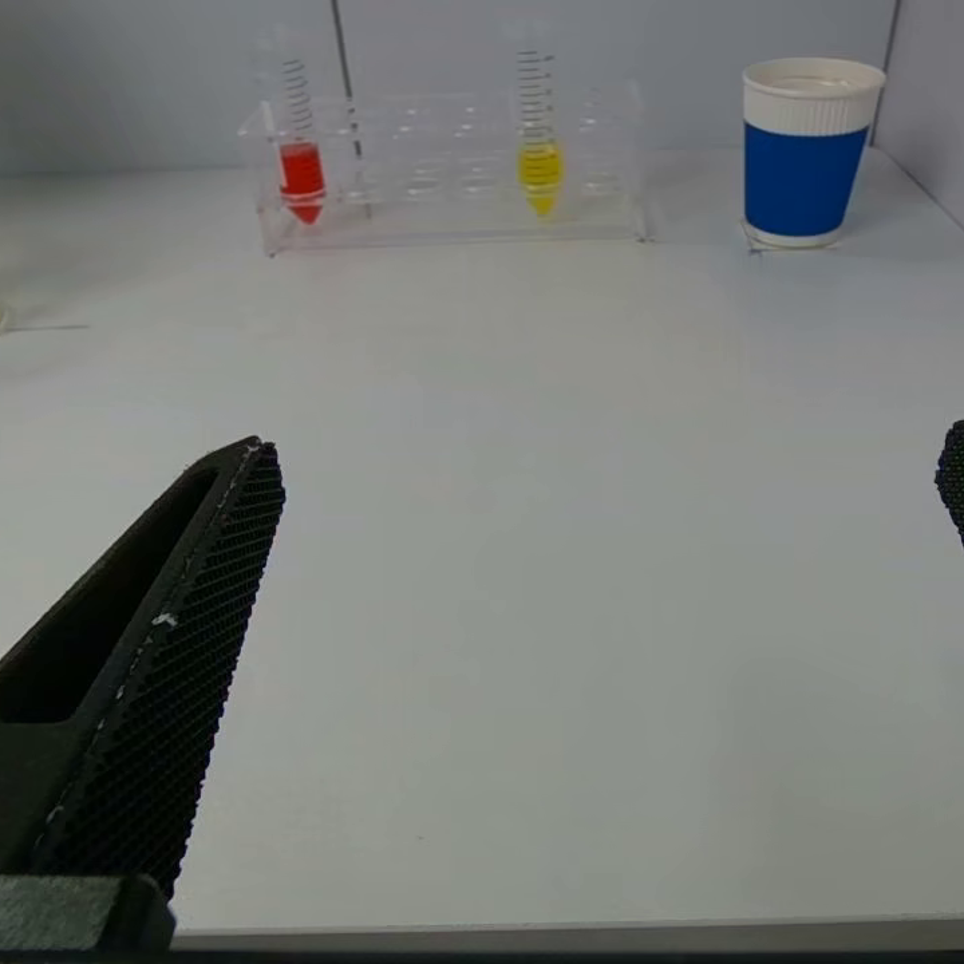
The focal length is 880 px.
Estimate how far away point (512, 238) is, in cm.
54.8
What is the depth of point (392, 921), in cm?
21.4
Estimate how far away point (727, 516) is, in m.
0.33
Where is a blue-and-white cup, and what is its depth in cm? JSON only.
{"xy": [813, 95], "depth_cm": 45.5}
